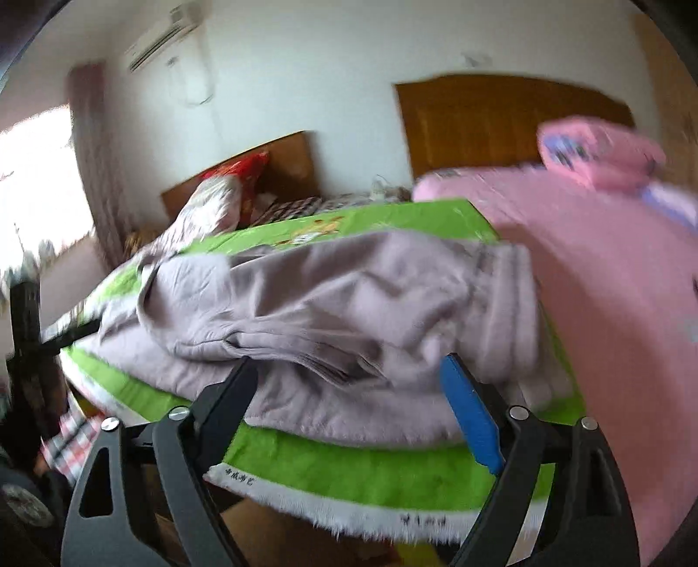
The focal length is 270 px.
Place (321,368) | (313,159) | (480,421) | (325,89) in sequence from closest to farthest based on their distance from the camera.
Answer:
(480,421) < (321,368) < (325,89) < (313,159)

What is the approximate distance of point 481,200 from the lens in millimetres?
801

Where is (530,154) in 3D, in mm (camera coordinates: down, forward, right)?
(-734, 1104, 993)

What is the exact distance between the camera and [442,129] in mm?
1198

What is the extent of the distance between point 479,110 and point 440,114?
0.727 feet

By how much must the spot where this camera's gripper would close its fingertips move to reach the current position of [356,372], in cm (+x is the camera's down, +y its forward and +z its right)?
(2.4, 5.7, 0.3)

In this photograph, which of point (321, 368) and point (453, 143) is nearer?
point (321, 368)

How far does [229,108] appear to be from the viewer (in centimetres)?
142.2

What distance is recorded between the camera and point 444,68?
42.67 inches

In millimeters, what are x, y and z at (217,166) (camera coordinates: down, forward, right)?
(-884, 1647, -968)

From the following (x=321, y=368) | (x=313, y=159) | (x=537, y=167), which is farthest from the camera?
(x=313, y=159)

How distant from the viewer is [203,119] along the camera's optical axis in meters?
1.478

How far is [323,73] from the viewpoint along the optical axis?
1235 millimetres

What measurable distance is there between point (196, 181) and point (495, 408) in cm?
220.0

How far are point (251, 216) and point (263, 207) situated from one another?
16.1cm

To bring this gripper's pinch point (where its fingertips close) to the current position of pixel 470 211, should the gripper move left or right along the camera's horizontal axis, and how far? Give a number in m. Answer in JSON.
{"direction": "right", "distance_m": 0.238}

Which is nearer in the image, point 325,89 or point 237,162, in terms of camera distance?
point 325,89

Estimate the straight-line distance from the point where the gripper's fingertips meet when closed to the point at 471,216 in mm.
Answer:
448

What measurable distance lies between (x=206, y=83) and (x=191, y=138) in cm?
45.1

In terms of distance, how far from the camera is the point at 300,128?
57.42 inches

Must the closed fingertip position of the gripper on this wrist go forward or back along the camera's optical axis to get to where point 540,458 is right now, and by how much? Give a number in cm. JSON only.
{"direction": "back", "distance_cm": 8.5}

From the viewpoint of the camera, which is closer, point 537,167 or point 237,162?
point 537,167

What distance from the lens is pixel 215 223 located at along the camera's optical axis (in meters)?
1.264

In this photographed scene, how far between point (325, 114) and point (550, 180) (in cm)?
129.2

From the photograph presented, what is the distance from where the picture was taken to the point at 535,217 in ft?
1.997

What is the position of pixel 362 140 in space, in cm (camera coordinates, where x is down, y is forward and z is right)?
(-87.9, 144.3, 7.2)

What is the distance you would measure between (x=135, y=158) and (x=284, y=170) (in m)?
1.659
